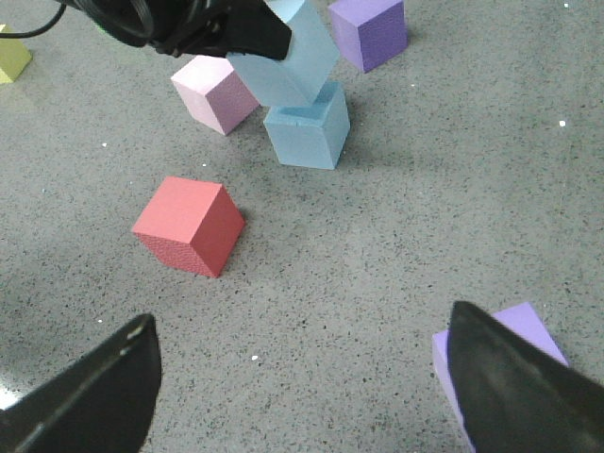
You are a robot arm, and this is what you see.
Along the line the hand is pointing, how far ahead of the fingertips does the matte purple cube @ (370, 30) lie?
17.2 inches
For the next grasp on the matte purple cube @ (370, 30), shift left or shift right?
right
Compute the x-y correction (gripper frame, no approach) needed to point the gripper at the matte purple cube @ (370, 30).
2.7 inches to the right, then 3.2 inches up
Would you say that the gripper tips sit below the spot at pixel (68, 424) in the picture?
no
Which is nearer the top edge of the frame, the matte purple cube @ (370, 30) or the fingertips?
the matte purple cube @ (370, 30)
